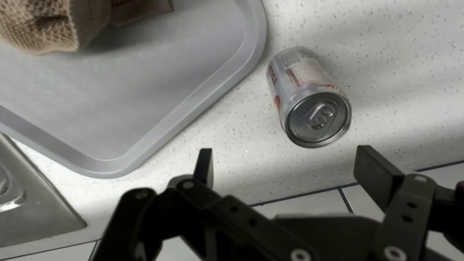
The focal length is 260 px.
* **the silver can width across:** 0.052 meters.
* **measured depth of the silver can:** 0.201 meters.
